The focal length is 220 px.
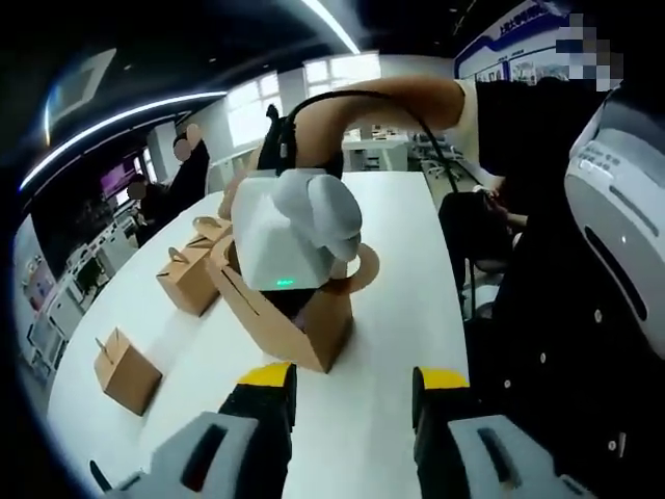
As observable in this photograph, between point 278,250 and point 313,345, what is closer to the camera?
point 278,250

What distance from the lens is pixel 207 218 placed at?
0.385 metres

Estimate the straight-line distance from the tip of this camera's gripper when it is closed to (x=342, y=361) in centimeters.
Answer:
13.7

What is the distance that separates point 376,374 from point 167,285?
0.371 m

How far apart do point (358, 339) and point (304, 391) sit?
9.5 centimetres

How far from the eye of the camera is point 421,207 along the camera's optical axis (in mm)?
541

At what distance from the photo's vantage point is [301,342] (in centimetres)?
19.5

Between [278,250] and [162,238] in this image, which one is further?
[162,238]

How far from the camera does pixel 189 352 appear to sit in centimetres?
26.1

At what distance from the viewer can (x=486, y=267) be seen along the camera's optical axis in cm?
83.7

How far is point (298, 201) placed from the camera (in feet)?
0.327

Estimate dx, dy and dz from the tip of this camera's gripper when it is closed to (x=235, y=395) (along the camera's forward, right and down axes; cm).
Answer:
(-5.2, -4.5, 0.3)

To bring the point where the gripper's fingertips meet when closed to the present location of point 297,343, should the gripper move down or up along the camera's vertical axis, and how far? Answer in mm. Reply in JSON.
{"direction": "down", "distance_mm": 23}

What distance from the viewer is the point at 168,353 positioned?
0.844 ft

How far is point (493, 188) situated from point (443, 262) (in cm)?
75.7

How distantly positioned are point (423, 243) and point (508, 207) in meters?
0.671

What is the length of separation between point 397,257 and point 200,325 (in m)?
0.373

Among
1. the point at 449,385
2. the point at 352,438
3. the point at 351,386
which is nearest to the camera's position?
the point at 449,385

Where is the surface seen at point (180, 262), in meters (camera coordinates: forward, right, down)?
(0.312, -0.305, -0.010)

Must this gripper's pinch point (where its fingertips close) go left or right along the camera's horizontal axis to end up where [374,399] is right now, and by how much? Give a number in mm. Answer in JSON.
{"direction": "right", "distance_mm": 30}

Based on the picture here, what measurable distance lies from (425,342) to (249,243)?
0.229m

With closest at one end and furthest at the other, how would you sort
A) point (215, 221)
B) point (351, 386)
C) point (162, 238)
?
point (351, 386) < point (215, 221) < point (162, 238)

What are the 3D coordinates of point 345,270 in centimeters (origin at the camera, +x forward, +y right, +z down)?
(23.4, -0.3, 0.3)

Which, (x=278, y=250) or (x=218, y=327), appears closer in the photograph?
(x=278, y=250)

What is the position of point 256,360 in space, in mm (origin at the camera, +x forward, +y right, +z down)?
(254, -122, 122)

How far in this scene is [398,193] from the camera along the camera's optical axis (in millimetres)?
630

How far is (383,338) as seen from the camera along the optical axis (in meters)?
0.265
